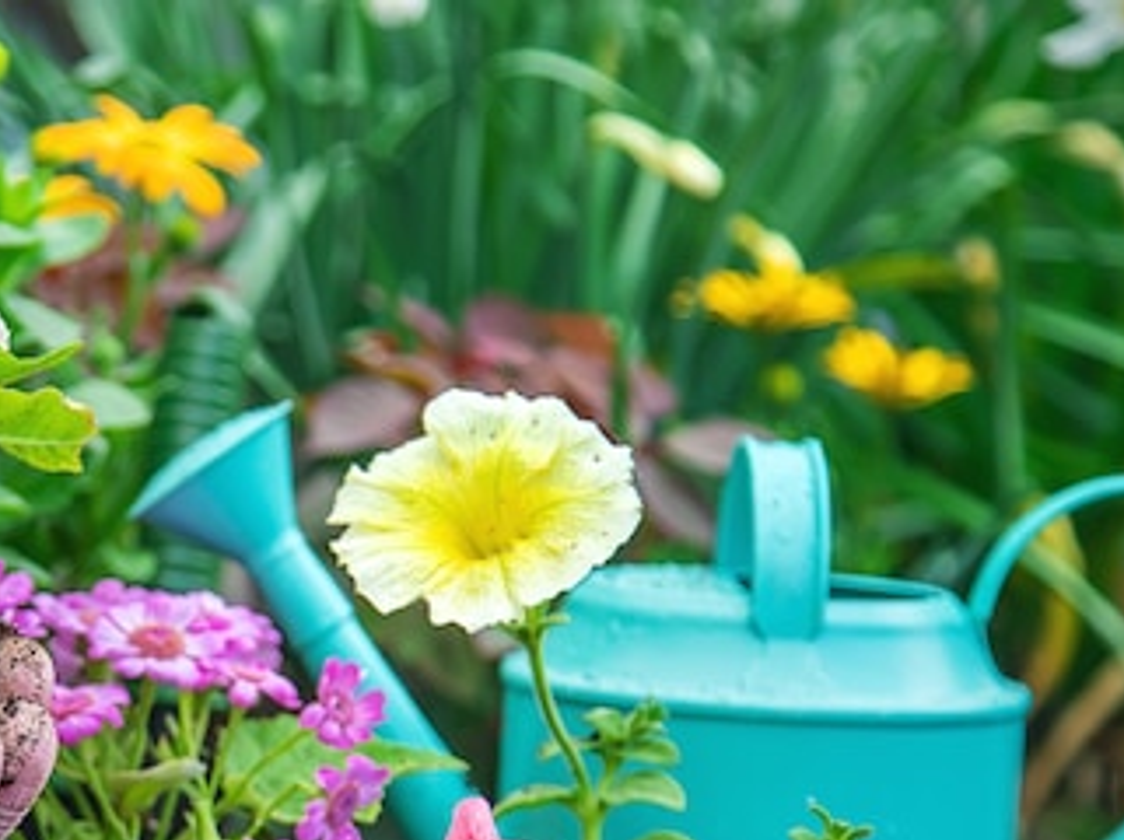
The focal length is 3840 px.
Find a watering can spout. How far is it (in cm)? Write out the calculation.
Pixel: (295, 586)
Endpoints: (197, 439), (446, 831)
Size in pixels = sqrt((446 - 197)^2 + (831 - 439)^2) = 464 px
True size ≈ 12.9 cm
Distance = focal length * true size / size in pixels = 3840 * 12.9 / 464 = 106.8 cm
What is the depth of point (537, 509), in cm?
93.1
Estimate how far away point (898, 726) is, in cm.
103.3
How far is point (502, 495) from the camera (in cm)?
93.5
